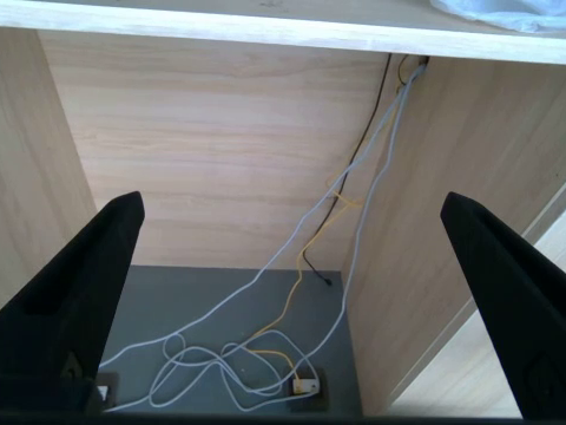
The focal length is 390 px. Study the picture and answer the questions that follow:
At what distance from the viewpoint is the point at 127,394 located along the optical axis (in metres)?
0.988

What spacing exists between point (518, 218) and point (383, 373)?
0.522 meters

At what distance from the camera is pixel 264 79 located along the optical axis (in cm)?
82.9

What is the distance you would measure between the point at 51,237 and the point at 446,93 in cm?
80.2

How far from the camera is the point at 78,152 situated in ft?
3.032

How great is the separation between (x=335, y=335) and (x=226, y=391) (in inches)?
12.92

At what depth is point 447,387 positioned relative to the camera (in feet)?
2.598

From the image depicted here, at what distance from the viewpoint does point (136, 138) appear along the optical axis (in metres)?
0.907

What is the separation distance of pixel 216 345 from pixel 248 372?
11.2 cm

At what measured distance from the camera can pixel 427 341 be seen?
2.350 ft

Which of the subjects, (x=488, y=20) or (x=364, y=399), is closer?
(x=488, y=20)

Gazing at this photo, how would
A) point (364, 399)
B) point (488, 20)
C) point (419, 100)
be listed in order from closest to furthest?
1. point (488, 20)
2. point (419, 100)
3. point (364, 399)

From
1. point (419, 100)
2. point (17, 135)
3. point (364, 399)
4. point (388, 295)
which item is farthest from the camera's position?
point (364, 399)

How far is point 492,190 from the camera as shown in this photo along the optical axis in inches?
22.18

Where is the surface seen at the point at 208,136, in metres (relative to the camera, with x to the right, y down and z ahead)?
(-0.169, -0.169, 0.914)

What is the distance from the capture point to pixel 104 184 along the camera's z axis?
993 mm

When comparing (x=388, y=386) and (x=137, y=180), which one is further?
(x=137, y=180)

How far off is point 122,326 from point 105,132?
1.757 ft

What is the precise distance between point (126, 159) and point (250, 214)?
13.39 inches

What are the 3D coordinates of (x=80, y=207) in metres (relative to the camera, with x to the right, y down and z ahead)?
(-0.482, -0.011, 0.950)

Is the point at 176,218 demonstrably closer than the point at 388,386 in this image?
No

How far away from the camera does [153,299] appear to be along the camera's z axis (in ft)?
3.775

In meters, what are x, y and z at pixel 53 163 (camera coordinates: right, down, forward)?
(-0.468, -0.099, 0.815)
